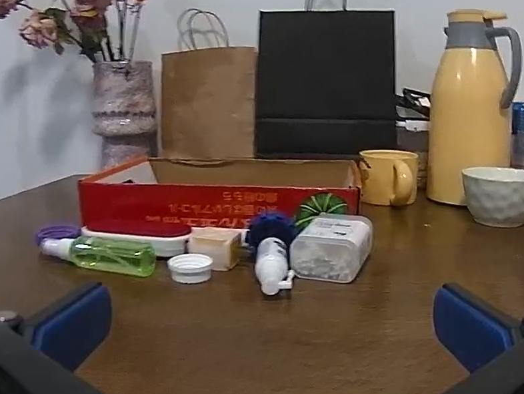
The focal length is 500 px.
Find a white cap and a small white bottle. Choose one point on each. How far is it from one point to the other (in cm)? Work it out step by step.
White cap: pixel (189, 268), depth ≈ 43.9 cm
Small white bottle: pixel (271, 265), depth ≈ 42.9 cm
Difference in the image plane ≈ 7.4 cm
Depth difference = 43.9 - 42.9 = 1.0 cm
Total distance = √(difference in the image plane² + depth difference²) = √(7.4² + 1.0²) = 7.5 cm
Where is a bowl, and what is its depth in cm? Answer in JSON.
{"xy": [501, 194], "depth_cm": 59.1}
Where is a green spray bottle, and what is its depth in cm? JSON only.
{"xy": [110, 258], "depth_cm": 45.5}
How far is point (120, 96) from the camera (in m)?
0.919
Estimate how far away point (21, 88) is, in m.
1.085
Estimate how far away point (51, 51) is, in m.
1.060
